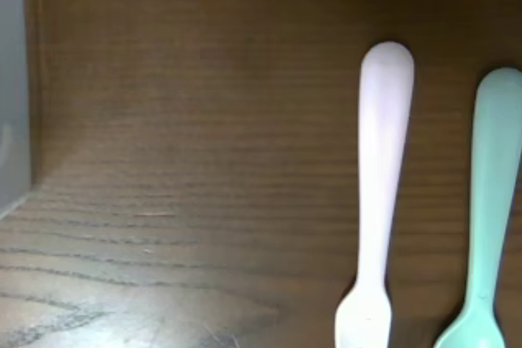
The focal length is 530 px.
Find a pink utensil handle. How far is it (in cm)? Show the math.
Pixel: (388, 66)
Endpoints: (380, 288), (387, 43)
Size in the image = sqrt((387 - 380)^2 + (288 - 43)^2) = 245 px
Real size: about 10.6 cm
Depth = focal length * real size / size in the image = 530 * 10.6 / 245 = 22.9 cm
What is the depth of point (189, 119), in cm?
23.4
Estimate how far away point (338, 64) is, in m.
0.226
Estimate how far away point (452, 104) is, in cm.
22.7
